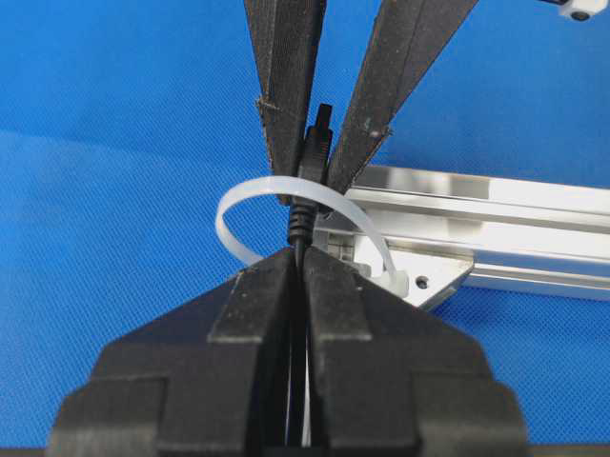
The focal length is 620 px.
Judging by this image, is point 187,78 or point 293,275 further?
point 187,78

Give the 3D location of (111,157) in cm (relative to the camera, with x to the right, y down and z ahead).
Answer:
(-7.3, -3.1, 24.0)

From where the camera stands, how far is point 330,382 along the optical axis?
0.266 ft

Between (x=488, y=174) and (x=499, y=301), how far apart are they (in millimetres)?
53

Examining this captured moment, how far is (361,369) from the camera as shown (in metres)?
0.086

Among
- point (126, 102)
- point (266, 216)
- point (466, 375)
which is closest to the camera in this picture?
point (466, 375)

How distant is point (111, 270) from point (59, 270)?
0.018 m

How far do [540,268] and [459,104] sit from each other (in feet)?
0.284

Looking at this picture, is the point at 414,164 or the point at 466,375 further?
the point at 414,164

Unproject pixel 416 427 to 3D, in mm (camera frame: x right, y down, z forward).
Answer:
(15, 24, 78)

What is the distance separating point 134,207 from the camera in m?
0.229

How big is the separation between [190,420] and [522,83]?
0.747ft

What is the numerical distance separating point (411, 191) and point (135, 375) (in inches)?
5.29

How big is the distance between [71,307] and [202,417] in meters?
0.146

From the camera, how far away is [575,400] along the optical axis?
0.646ft

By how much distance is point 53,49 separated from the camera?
0.873 feet

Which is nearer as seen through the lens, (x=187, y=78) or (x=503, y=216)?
(x=503, y=216)

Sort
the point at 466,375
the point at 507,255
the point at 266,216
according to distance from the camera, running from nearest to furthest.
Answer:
1. the point at 466,375
2. the point at 507,255
3. the point at 266,216

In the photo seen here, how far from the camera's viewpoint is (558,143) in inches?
9.63

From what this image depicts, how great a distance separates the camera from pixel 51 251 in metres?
0.220

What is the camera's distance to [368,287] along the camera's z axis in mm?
121

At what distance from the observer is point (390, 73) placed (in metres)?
0.132

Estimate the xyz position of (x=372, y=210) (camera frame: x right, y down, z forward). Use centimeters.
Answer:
(2.3, -0.8, 19.7)
